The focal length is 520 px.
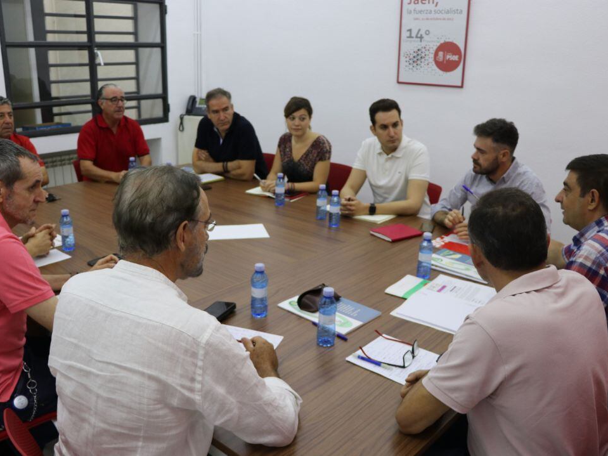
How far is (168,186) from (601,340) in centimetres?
118

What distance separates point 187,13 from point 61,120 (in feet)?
6.46

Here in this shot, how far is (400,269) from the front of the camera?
2450mm

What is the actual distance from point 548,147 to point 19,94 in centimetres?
472

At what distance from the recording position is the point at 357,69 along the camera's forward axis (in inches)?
196

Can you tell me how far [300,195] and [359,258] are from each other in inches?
51.1

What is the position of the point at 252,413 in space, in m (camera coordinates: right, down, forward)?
(-0.12, 0.43, 1.22)

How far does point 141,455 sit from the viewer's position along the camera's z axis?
1.16 meters

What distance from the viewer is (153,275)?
1.25 m

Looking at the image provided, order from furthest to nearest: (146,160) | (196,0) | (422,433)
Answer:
(196,0) → (146,160) → (422,433)

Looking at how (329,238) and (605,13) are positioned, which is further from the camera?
(605,13)

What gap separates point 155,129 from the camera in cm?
603

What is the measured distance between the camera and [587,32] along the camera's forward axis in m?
3.76

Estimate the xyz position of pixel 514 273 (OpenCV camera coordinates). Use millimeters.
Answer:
(574, 125, 1441)

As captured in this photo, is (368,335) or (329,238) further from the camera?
(329,238)

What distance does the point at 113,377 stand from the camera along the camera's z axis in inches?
44.6

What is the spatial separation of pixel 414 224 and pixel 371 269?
0.81 meters

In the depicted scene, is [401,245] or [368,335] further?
[401,245]

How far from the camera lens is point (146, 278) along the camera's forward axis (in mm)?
1243

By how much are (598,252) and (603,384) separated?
27.6 inches

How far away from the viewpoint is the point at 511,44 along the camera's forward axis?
160 inches

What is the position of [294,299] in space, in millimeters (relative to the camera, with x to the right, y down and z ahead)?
(-39, 288, 2117)

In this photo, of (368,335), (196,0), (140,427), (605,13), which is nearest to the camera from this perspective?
(140,427)
